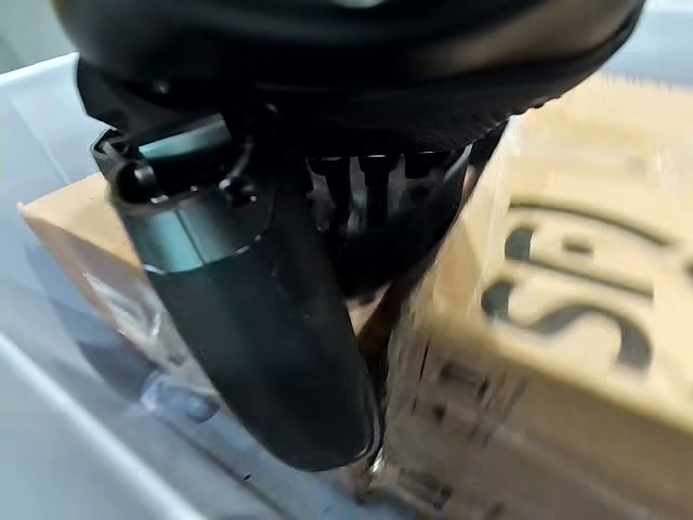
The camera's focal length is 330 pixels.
<question>Depth to the surface at (165,92), please. Roughly is fine. Tell me briefly.</question>
<answer>That's 5cm.</answer>
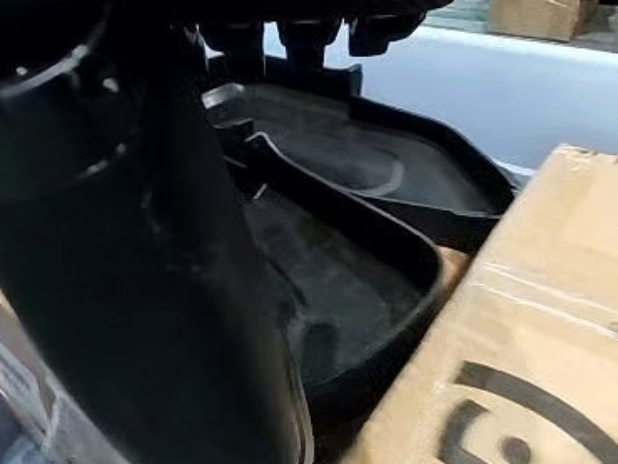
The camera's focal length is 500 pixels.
<question>Depth to the surface at (284,368), please. Roughly is fine. Tell me briefly.</question>
<answer>That's 8cm.</answer>
